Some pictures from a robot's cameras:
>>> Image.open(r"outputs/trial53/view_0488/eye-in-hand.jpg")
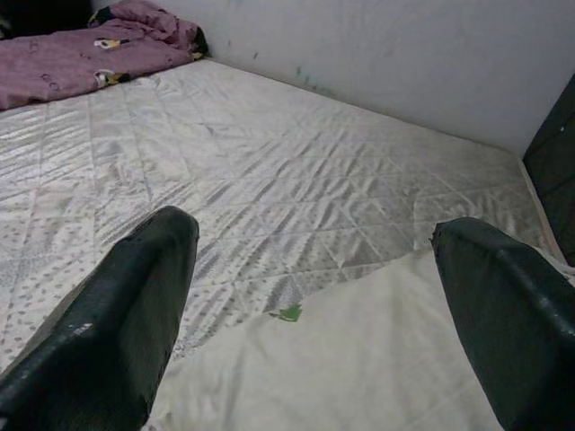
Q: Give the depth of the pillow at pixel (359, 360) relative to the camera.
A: Around 12.9 inches
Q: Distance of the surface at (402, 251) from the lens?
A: Around 28.1 inches
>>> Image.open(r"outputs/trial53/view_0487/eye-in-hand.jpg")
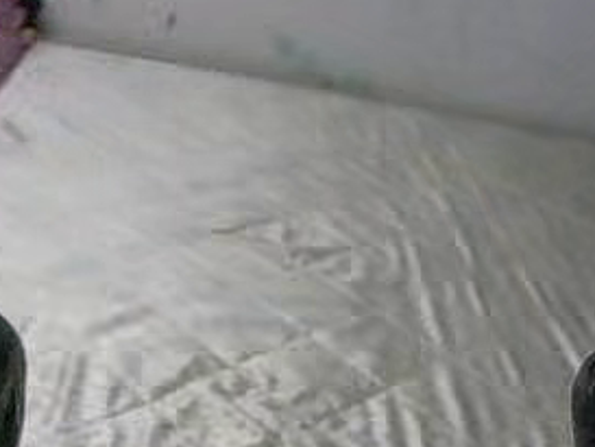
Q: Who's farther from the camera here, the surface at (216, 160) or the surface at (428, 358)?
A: The surface at (216, 160)
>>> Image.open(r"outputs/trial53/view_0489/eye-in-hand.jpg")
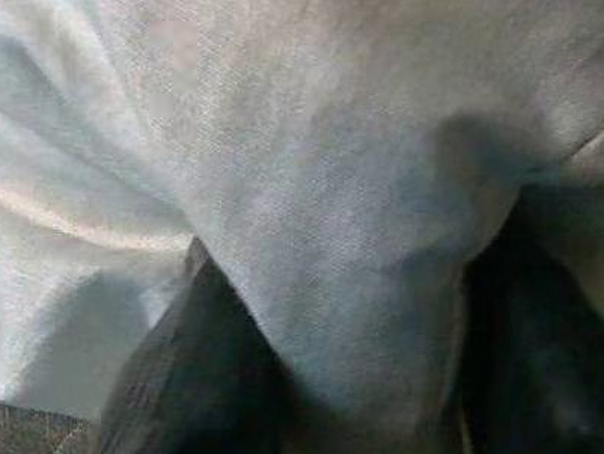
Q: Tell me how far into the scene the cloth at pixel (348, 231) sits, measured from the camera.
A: Around 2.3 inches
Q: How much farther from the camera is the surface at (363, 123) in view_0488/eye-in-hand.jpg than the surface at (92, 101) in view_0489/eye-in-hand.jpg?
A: 44.5 inches
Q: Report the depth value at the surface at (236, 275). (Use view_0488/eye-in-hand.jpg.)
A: Around 23.0 inches
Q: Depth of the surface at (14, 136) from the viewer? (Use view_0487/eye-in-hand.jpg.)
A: Around 41.8 inches
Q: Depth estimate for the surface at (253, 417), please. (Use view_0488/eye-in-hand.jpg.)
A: Around 11.9 inches
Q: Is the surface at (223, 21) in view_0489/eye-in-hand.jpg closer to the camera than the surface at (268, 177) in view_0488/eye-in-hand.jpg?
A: Yes
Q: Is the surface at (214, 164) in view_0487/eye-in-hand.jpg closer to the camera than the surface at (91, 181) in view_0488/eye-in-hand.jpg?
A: No
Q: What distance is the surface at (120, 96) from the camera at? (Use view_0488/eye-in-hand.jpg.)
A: Around 41.3 inches
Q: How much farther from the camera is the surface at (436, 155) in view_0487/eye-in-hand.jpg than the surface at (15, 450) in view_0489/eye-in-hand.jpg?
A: 42.4 inches
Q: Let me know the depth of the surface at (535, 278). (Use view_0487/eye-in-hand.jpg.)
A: Around 40.0 inches
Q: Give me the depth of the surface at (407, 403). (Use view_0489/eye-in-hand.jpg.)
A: Around 2.7 inches
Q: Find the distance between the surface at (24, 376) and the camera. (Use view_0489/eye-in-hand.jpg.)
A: Around 4.6 inches
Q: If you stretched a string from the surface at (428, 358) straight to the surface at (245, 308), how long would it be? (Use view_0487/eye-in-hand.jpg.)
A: Around 6.9 inches
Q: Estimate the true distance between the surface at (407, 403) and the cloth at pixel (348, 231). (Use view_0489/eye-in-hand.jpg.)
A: Around 0.9 inches
